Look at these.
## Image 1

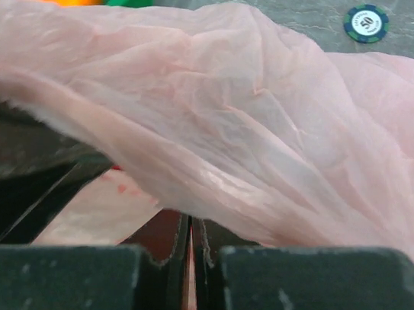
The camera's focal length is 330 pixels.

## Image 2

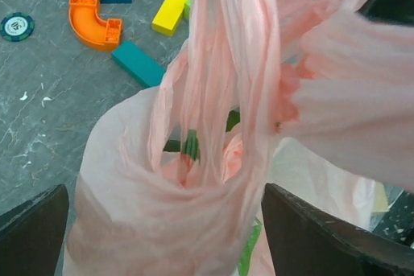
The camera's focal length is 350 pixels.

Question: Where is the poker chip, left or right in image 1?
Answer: right

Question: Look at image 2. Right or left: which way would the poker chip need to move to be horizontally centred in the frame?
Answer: right

